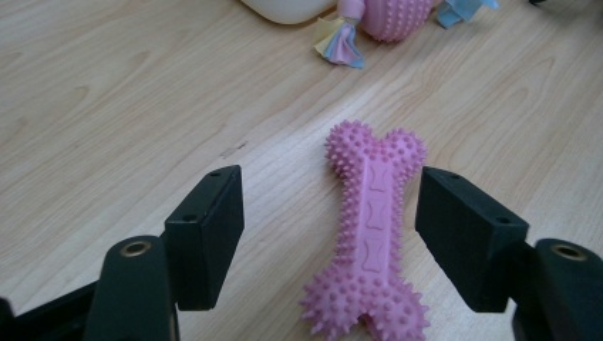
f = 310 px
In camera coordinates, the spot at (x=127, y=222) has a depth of 17.4 centimeters.
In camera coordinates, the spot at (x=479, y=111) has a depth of 22.1 centimeters.
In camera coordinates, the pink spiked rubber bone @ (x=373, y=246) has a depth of 14.5 centimeters.
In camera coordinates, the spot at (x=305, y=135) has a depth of 20.6 centimeters.
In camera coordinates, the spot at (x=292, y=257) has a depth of 16.9 centimeters.
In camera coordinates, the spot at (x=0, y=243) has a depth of 16.6 centimeters.
